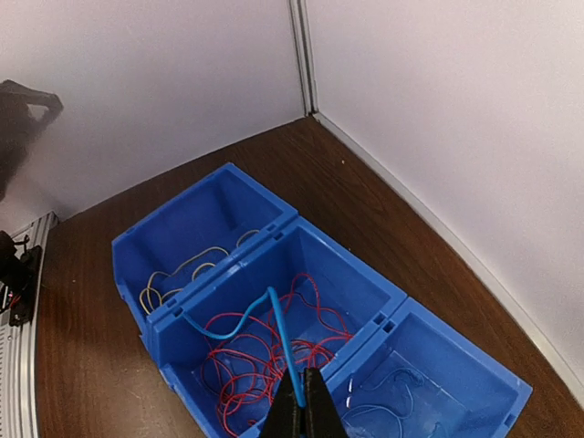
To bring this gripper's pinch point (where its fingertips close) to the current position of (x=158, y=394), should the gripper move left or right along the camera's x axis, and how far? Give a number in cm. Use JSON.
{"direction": "left", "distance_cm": 18.0}

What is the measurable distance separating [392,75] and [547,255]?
0.344m

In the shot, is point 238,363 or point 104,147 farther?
point 104,147

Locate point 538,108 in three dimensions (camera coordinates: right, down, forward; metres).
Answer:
(0.248, -0.111, 0.236)

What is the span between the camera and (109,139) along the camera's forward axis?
0.588 meters

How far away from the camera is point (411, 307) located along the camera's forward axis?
260 mm

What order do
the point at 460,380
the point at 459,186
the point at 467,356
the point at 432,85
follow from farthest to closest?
1. the point at 459,186
2. the point at 432,85
3. the point at 460,380
4. the point at 467,356

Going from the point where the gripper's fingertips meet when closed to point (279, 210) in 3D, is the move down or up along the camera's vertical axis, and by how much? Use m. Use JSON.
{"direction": "up", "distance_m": 0.062}

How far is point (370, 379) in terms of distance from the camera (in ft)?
1.038

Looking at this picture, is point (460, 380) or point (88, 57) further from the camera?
point (88, 57)

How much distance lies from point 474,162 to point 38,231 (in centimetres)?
90.1

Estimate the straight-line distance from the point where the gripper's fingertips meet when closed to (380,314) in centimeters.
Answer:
18.9

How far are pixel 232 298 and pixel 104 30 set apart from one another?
0.552m

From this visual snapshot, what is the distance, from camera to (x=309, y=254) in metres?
0.361

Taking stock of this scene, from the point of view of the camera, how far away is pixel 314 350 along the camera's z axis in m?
0.349

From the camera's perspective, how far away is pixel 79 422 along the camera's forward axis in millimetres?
294

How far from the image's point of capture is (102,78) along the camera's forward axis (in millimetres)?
502

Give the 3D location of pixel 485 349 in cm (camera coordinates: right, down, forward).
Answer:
(23.9, 16.6, 31.6)

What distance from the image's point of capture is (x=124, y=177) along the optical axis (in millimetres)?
664

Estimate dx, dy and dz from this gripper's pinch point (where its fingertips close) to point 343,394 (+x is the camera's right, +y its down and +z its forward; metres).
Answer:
(0.046, 0.125, 0.184)

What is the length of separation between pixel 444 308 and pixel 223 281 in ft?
0.924

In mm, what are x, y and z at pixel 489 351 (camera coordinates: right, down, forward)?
(243, 170, 312)

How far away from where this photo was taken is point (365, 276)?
290 mm

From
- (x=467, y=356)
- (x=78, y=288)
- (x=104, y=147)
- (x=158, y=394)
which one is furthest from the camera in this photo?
(x=104, y=147)

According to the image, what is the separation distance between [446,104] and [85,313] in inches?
25.11

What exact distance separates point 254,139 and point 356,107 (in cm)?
23.9

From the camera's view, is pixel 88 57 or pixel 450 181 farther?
pixel 88 57
